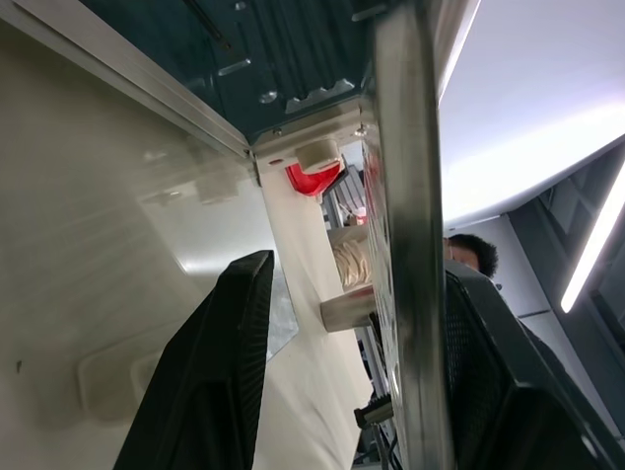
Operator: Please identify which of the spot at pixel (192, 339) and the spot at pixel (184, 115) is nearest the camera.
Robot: spot at pixel (192, 339)
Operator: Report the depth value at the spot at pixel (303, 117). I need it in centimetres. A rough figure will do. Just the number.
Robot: 31
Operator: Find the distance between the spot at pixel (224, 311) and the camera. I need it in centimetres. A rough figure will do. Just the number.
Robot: 7
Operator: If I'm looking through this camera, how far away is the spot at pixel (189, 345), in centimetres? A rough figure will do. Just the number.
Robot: 7
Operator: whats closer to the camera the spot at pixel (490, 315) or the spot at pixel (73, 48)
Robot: spot at pixel (490, 315)
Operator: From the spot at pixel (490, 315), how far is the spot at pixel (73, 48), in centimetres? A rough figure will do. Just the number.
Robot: 13
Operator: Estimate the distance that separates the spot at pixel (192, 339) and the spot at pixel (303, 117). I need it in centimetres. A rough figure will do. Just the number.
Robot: 27
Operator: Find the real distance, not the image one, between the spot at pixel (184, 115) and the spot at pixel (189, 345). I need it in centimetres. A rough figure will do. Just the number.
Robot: 15
